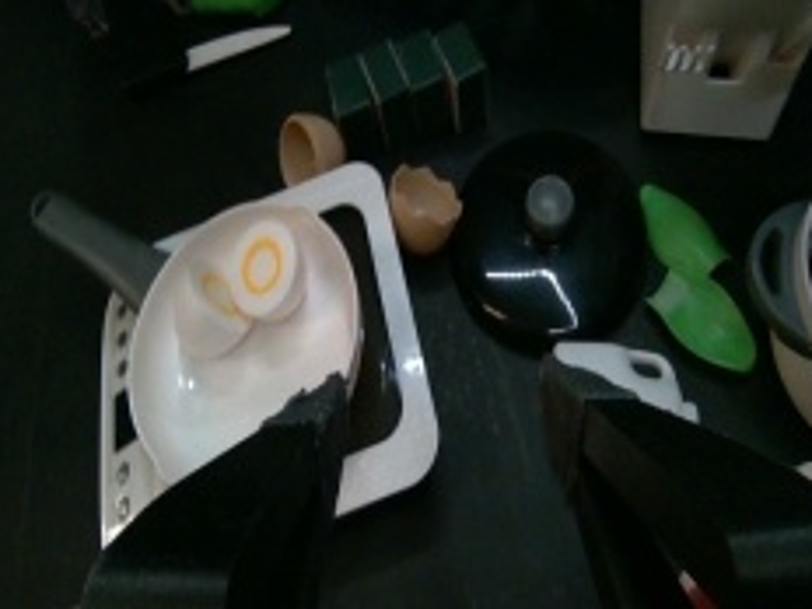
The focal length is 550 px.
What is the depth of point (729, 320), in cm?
27.8
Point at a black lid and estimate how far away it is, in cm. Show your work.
Location: (540, 250)
Edges: (453, 239), (645, 239)
Size in the image = 645 - 453 = 192 px
Real size ≈ 10.5 cm
Depth = focal length * real size / size in the image = 550 * 10.5 / 192 = 30.1 cm
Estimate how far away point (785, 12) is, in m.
0.25
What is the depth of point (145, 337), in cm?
26.3
